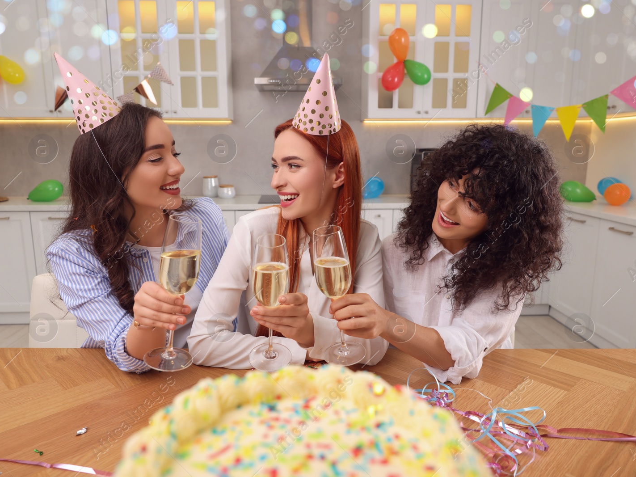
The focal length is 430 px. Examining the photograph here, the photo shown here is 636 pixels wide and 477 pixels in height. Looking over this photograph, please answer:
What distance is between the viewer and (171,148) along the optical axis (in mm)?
1450

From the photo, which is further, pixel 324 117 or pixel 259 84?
pixel 259 84

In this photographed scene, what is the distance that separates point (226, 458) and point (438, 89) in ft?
11.6

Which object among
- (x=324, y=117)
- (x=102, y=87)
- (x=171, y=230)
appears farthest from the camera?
(x=102, y=87)

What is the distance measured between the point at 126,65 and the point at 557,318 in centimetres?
398

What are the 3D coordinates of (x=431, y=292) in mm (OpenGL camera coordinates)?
(359, -170, -1367)

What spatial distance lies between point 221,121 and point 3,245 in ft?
6.36

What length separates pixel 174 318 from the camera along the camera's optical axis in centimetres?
90

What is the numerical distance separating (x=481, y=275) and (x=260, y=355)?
2.12 ft

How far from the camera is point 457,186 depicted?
4.05 feet

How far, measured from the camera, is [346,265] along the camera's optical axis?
35.9 inches

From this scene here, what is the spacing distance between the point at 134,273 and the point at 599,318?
3082 mm

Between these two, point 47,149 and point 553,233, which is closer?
point 553,233

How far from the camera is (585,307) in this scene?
10.4ft

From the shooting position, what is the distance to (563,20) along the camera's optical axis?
331 centimetres

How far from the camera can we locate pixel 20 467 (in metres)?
0.67

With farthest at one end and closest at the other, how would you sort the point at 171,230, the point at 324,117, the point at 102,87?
1. the point at 102,87
2. the point at 324,117
3. the point at 171,230

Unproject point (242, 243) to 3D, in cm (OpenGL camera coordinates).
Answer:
(-22, -1, -124)

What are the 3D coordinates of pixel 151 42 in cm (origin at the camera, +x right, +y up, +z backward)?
(-128, 150, -328)

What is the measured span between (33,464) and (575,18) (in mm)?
4119

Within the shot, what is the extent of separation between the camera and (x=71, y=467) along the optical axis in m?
0.67

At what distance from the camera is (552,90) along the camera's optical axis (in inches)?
134

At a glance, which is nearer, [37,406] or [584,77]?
[37,406]
